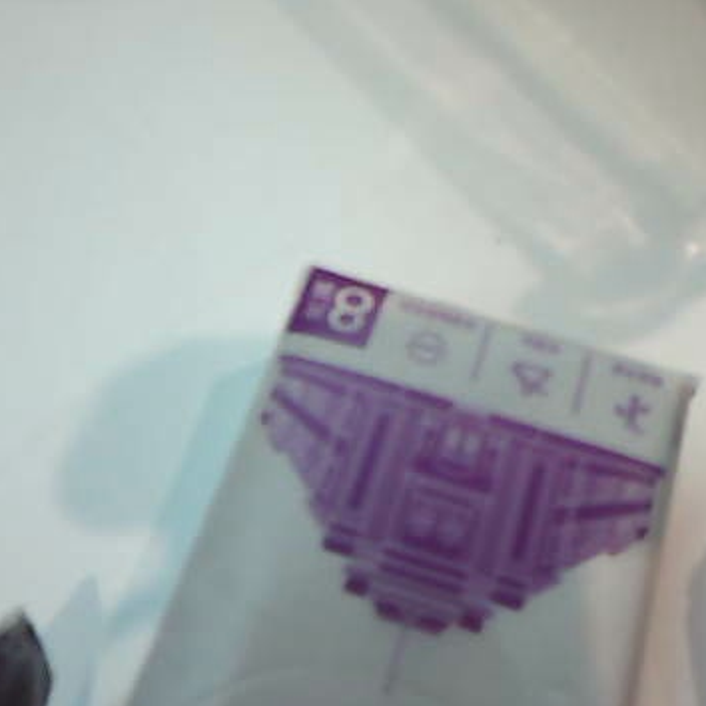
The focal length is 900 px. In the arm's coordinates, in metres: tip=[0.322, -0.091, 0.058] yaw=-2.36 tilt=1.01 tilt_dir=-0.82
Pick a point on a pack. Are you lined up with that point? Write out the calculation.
Pack: pixel (429, 559)
Going straight down, the gripper lands at: (397, 649)
Error right in the image ~ 0.003 m
Error up in the image ~ 0.010 m
Image right, in the arm's axes = (cos(yaw), sin(yaw)) = (cos(-2.36), sin(-2.36)) = (-0.710, -0.704)
Image up, in the arm's axes = (-sin(yaw), cos(yaw)) = (0.704, -0.710)
Move = error right * image right + error up * image up = 0.003 * (-0.710, -0.704) + 0.010 * (0.704, -0.710) = (0.005, -0.009) m
Target = tip + move = (0.322, -0.091) + (0.005, -0.009) = (0.327, -0.100) m
Distance to move = sqrt(0.005**2 + (-0.009)**2) = 0.010 m
Lined up (within 0.02 m)? 0.010 < 0.02, so yes
